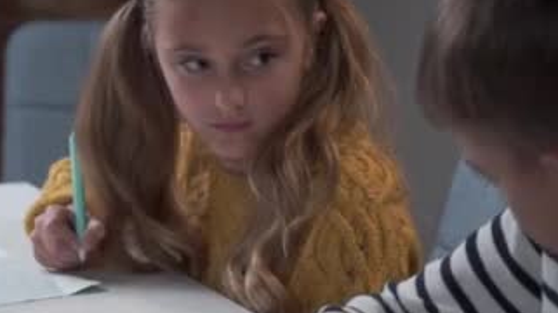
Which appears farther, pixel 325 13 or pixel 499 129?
pixel 325 13

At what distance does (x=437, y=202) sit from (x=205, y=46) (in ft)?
4.77

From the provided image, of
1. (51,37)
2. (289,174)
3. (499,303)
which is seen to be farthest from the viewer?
(51,37)

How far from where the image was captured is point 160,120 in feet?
4.70

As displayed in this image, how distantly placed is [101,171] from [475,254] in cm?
54

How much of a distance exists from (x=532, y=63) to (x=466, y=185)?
0.66 metres

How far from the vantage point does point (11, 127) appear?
2142 mm

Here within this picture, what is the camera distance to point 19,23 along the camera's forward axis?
3.14m

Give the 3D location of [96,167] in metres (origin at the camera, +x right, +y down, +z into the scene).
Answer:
(-0.20, 0.01, 1.41)

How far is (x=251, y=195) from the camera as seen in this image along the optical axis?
1397mm

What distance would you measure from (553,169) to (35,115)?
1482mm

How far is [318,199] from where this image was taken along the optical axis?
4.27 feet

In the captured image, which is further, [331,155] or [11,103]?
[11,103]

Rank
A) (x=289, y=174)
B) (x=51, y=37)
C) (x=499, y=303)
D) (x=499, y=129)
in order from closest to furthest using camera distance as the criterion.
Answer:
(x=499, y=129) < (x=499, y=303) < (x=289, y=174) < (x=51, y=37)

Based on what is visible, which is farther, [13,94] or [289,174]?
[13,94]

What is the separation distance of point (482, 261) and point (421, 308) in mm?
62

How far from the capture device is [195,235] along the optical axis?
4.64 feet

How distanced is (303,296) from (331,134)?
0.57 ft

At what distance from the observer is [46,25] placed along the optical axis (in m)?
2.10

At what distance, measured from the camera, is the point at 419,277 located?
3.36 feet

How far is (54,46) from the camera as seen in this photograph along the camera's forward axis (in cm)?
208

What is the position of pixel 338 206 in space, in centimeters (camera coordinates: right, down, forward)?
(6, 5, 131)

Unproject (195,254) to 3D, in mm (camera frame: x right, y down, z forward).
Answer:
(-92, 108, 1406)
